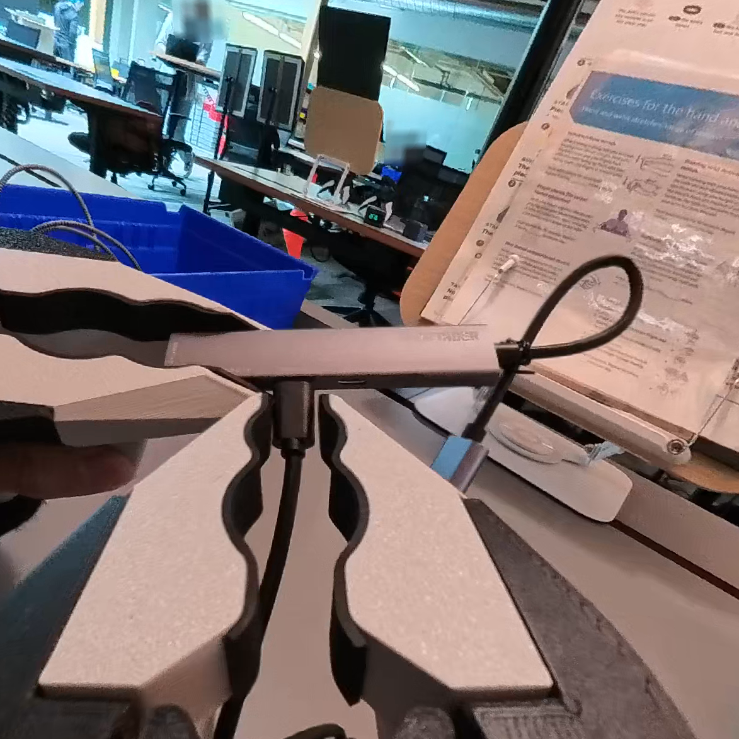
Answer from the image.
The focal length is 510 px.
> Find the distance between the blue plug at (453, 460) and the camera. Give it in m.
roughly 0.173 m
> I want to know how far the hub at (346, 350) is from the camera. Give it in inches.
roughly 6.5 in
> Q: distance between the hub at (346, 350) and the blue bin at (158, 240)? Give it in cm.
roughly 52.4 cm
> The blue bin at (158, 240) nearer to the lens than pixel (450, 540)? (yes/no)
no
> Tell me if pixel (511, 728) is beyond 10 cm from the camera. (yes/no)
no
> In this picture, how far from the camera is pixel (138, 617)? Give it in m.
roughly 0.063 m
